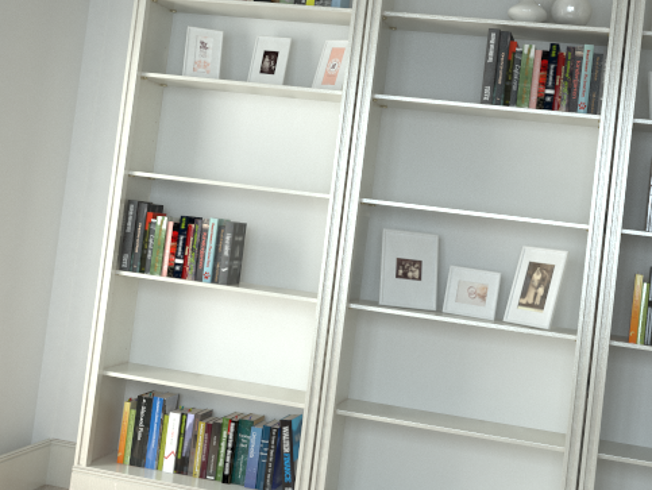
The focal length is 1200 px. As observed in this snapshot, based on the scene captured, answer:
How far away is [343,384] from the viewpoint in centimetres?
486

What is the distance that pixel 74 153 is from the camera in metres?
5.26

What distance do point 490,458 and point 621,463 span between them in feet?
1.64

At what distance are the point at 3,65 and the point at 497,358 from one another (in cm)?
227

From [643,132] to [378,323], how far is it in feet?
4.27

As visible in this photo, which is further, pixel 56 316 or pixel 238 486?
pixel 56 316

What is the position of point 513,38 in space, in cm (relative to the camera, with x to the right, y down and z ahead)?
(73, -81, 466)

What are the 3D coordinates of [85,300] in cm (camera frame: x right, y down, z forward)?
(-105, 24, 525)

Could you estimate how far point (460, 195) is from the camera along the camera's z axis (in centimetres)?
489

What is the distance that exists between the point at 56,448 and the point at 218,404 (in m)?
0.76

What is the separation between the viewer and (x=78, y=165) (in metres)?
5.25

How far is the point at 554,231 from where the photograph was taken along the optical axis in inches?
189

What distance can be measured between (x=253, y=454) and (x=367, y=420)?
1.62 ft

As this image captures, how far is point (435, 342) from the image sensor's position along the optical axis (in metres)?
4.91

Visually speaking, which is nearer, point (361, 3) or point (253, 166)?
point (361, 3)

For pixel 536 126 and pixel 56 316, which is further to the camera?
pixel 56 316

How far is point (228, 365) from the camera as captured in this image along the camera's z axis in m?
5.10

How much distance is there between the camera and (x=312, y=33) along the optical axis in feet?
16.5

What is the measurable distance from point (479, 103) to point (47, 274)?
200cm

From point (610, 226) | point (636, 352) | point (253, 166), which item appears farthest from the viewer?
point (253, 166)

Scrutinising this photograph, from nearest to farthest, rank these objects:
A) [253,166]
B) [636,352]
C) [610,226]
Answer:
[610,226]
[636,352]
[253,166]

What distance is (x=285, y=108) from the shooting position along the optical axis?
505 centimetres

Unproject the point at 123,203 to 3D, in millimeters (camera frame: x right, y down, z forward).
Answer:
(-824, -170, 4846)
